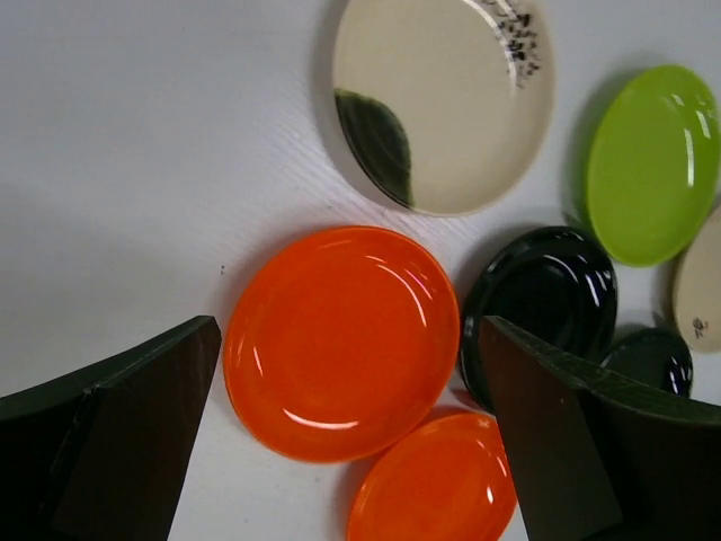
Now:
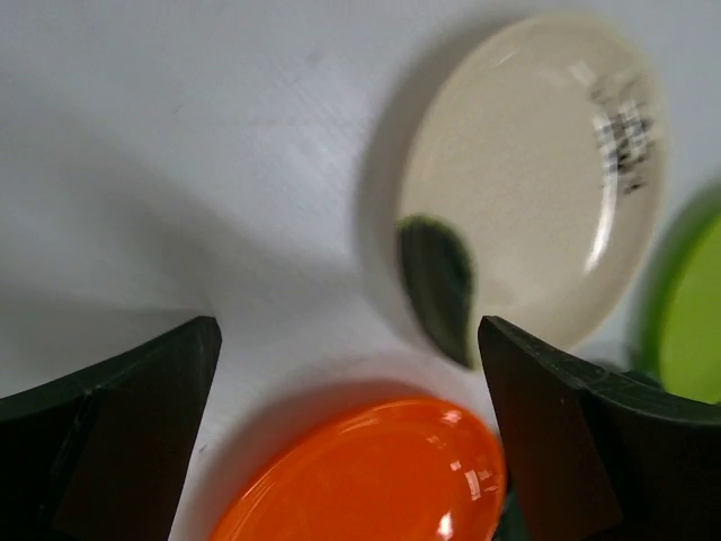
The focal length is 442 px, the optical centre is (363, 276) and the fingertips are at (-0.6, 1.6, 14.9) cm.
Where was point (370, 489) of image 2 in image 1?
[350, 313]
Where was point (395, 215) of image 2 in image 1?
[333, 89]
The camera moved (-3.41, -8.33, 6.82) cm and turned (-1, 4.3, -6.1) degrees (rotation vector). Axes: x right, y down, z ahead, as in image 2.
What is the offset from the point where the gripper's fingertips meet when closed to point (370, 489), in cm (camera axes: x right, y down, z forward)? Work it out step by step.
Match in image 1: (350, 313)
Lens distortion: small
Corrected for the turn = (350, 313) rotated by (1, -4.3, 6.1) degrees = (313, 302)
Shift in y = 302 − 489 = -187 px
Pixels from centre = 302 − 276 = 26 px
Depth = (focal length × move down − pixels from centre × move ahead) / shift = (442 × (-8.33) − 26 × 6.82) / (-187) = (-3681.86 − 177.32) / (-187) = -3859.18 / (-187) = 20.6 cm
Right of the camera = (x − centre x) × depth / focal length = (370 − 363) × 20.6 / 442 = 0.3 cm
Down from the camera = (y − centre y) × depth / focal length = (489 − 276) × 20.6 / 442 = 9.9 cm
Offset = (right, down, depth) − fingertips = (0.3, 9.9, 20.6) − (-0.6, 1.6, 14.9) = (0.9, 8.3, 5.7) cm
Would closing now pinch that exact spot? no
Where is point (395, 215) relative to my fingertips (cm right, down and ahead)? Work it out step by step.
Match in image 1: (333, 89)
Lens distortion: small
Corrected for the turn = (333, 89) rotated by (1, -4.3, 6.1) degrees = (320, 75)
Shift in y = 75 − 215 = -140 px
Pixels from centre = 75 − 276 = -201 px
Depth = (focal length × move down − pixels from centre × move ahead) / shift = (442 × (-8.33) − (-201) × 6.82) / (-140) = (-3681.86 − (-1370.82)) / (-140) = -2311.04 / (-140) = 16.5 cm
Right of the camera = (x − centre x) × depth / focal length = (395 − 363) × 16.5 / 442 = 1.2 cm
Down from the camera = (y − centre y) × depth / focal length = (215 − 276) × 16.5 / 442 = -2.3 cm
Offset = (right, down, depth) − fingertips = (1.2, -2.3, 16.5) − (-0.6, 1.6, 14.9) = (1.8, -3.9, 1.6) cm
Would closing now pinch that exact spot? no
